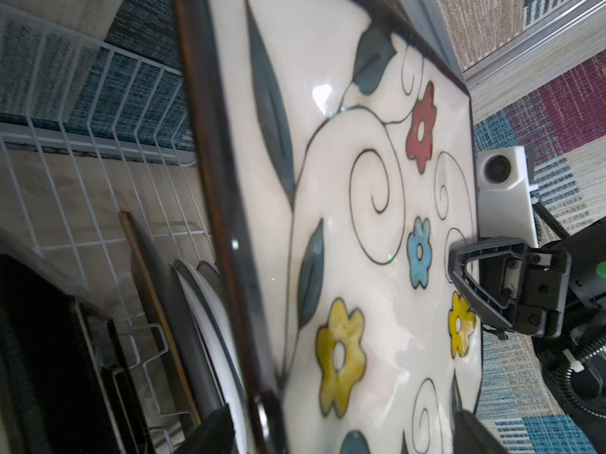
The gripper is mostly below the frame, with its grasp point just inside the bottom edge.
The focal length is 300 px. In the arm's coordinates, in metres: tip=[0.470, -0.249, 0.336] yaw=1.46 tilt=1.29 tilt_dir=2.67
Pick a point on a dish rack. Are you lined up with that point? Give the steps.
Dish rack: pixel (64, 137)
Where the gripper would land if lowered straight down: (339, 429)
Offset right in the image ≈ -0.129 m
Offset up in the image ≈ 0.295 m
Image right, in the arm's axes = (cos(yaw), sin(yaw)) = (cos(1.46), sin(1.46)) = (0.111, 0.994)
Image up, in the arm's axes = (-sin(yaw), cos(yaw)) = (-0.994, 0.111)
Move = offset right × image right + offset up × image up = -0.129 × (0.111, 0.994) + 0.295 × (-0.994, 0.111) = (-0.308, -0.095) m
New position = tip + move = (0.470, -0.249) + (-0.308, -0.095) = (0.162, -0.344) m
Length of the move = √((-0.308)² + (-0.095)²) = 0.322 m
Lined up (within 0.02 m)? 0.322 ≥ 0.02, so no
